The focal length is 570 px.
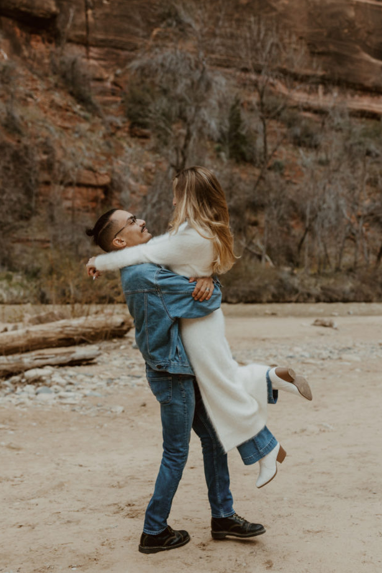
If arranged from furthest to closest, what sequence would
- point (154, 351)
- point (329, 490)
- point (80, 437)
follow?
point (80, 437)
point (329, 490)
point (154, 351)

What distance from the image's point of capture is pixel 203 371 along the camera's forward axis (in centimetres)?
251

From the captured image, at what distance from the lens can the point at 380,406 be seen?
5.63m

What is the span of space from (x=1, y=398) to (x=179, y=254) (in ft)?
13.5

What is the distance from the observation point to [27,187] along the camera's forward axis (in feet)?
79.5

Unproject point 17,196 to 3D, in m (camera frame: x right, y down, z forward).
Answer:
(-7.31, -3.80, 23.64)

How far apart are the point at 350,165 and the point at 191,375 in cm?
2989

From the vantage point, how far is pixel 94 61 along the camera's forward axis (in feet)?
101

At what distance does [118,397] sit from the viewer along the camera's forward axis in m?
6.34

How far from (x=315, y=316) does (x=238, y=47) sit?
774 inches

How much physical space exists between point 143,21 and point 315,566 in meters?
32.9

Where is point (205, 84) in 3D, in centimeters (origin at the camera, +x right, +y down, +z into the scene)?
(57, -768, 2136)

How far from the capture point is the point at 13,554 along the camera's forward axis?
263cm

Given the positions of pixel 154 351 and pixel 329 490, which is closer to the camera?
pixel 154 351

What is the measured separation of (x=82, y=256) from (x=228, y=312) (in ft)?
28.8

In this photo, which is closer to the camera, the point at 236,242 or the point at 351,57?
the point at 236,242

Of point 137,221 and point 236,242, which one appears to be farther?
point 236,242

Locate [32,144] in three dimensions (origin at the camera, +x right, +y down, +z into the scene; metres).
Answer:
(-6.81, -6.10, 24.14)

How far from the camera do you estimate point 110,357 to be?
8294 mm

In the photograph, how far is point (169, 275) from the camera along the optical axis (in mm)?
2473

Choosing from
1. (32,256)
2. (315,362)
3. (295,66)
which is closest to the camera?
(315,362)

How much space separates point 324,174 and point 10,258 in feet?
51.3

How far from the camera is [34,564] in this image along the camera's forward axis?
2.51 meters
